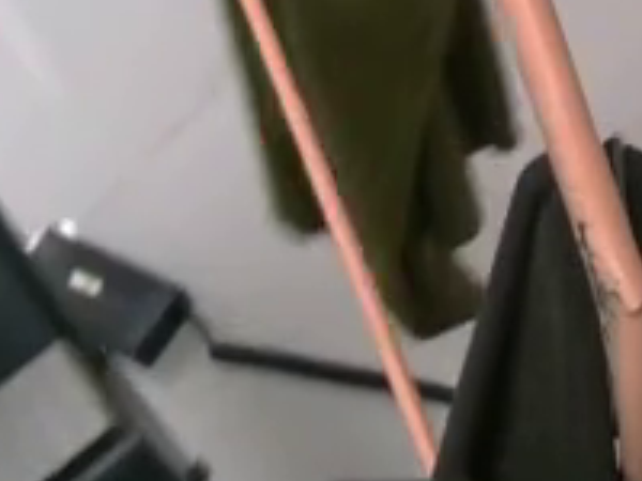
How far off is the spot at pixel [59, 396] from whoever took this picture, in metres? Use a full sentence.
Seen from the camera, the spot at pixel [59, 396] lies at a depth of 0.47 metres.
In this picture, how far from the camera is the spot at pixel [351, 322], in metres? Use a full sentence.
From the viewpoint of this photo, the spot at pixel [351, 322] is 1.23 metres away.
Can you tell how far the spot at pixel [184, 78] is from the camera, in metres? Use a full sentence.
From the lens, the spot at pixel [184, 78] is about 1.46 metres away.
What's the distance from my viewpoint to the spot at pixel [113, 110], in metres? Use a full sentence.
The range from the camera to the spot at pixel [113, 110] is 1.46 metres.
How far from the camera would you say the spot at pixel [329, 392] is, in metres? Use a full sentence.
The spot at pixel [329, 392] is at a depth of 1.19 metres.
Where along the depth axis is the spot at pixel [605, 20], counting from the camera, in metres? Use a full sentence.
Seen from the camera, the spot at pixel [605, 20] lies at a depth of 1.40 metres.
What's the z-distance of the spot at pixel [142, 322] from the camera, in metres? Use a full sentence.
The photo places the spot at pixel [142, 322] at a depth of 1.24 metres.
Let me check the distance from the spot at pixel [59, 396] to the spot at pixel [184, 78]. I need it in metres. Use a full sentence.
In the real scene, the spot at pixel [59, 396] and the spot at pixel [184, 78] are separated by 1.03 metres, point to point.
